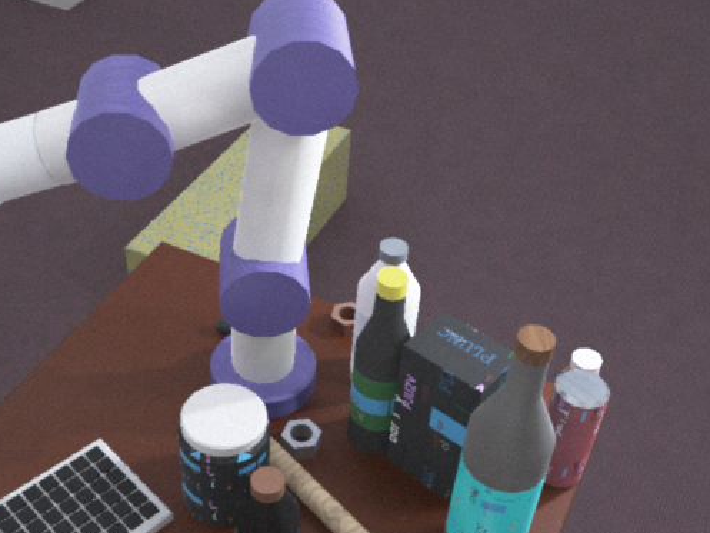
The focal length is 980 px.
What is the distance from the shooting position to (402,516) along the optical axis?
39.56 inches

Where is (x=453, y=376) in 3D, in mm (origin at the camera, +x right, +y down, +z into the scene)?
(92, 103, 920)

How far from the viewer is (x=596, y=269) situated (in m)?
2.791

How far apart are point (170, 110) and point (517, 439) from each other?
16.02 inches

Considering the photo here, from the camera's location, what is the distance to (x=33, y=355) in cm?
238.9

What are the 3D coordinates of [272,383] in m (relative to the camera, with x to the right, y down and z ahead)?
(-0.093, 0.131, 1.086)

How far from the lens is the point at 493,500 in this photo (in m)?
0.863

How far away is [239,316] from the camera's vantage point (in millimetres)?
995

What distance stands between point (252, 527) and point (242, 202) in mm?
312

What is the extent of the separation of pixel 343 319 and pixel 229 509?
0.318 m

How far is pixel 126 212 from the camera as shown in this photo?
2854 mm

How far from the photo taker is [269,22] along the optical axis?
2.771 feet

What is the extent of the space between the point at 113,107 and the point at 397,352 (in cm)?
36.4

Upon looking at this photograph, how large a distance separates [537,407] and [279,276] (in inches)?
11.42

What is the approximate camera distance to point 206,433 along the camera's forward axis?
0.908 metres

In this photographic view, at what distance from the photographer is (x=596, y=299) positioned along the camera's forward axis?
106.02 inches

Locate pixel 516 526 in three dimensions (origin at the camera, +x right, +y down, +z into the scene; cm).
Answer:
(14.6, 23.6, 89.0)
